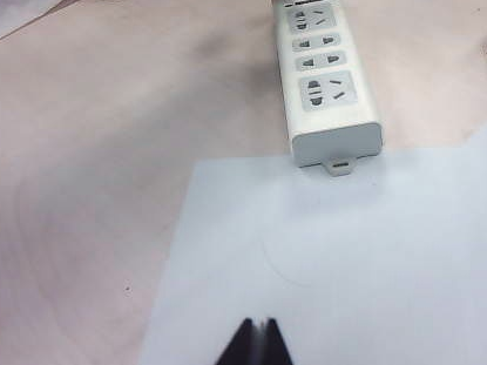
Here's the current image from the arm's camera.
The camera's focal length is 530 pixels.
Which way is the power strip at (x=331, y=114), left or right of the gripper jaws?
Right
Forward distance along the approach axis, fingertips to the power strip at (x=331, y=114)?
8.4in
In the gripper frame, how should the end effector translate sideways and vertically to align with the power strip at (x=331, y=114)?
Right 0.7in / down 3.3in
